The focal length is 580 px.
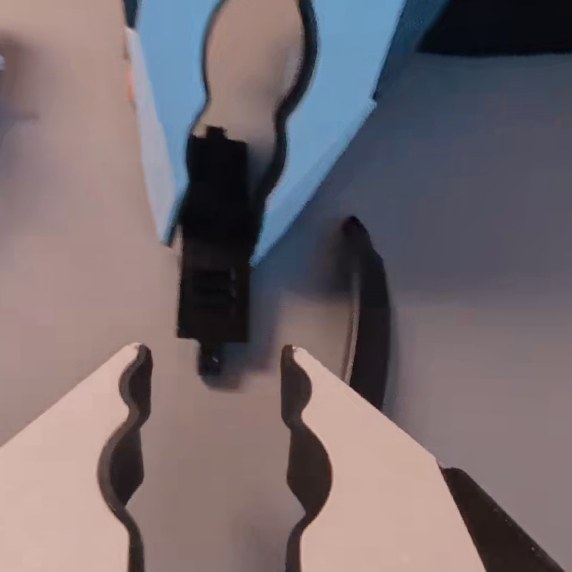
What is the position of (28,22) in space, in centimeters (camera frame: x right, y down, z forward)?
(-10.9, -10.5, 25.7)

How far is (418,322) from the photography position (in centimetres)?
21.9

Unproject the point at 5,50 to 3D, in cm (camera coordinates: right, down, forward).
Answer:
(-11.6, -9.1, 24.7)

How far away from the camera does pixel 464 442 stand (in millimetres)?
197

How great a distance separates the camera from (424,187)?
0.828ft

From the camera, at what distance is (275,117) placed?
0.197 m

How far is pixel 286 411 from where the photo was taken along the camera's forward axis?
0.415ft

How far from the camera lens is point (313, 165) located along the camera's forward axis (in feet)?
0.634

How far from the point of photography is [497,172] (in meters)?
0.264

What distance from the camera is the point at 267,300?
211 millimetres

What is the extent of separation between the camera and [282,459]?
18.1 centimetres
